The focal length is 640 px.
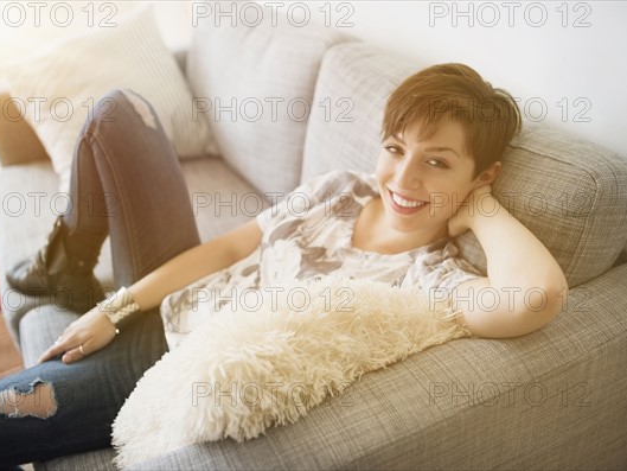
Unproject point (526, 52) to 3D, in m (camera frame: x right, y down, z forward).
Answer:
(0.45, -0.38, 1.34)

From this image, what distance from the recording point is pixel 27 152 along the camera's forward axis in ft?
6.71

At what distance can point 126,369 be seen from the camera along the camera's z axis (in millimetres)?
1182

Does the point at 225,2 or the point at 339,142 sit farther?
the point at 225,2

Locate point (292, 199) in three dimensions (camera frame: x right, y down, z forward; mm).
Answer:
(-46, -76, 1360)

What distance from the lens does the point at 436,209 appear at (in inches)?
44.8

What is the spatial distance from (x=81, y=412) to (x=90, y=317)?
207 millimetres

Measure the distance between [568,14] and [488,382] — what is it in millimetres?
749

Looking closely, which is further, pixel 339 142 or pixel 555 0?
pixel 339 142

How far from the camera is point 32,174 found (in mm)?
1982

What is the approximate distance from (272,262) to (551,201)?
55 cm

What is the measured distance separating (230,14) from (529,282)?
1.43 m

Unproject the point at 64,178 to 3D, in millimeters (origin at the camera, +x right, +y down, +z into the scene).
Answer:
(-720, -165, 1835)

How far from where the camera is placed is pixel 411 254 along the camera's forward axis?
46.5 inches

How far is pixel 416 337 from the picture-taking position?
0.96 metres

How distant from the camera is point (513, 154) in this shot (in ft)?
3.71

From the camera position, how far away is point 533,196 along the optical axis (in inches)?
41.8

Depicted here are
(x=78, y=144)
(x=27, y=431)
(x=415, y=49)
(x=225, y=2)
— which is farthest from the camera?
(x=225, y=2)

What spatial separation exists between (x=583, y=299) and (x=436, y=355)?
0.29 metres

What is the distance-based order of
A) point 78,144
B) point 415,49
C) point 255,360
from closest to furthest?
point 255,360, point 78,144, point 415,49

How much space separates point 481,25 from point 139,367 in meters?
1.03

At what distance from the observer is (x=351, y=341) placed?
2.99ft

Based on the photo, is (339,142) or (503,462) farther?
(339,142)
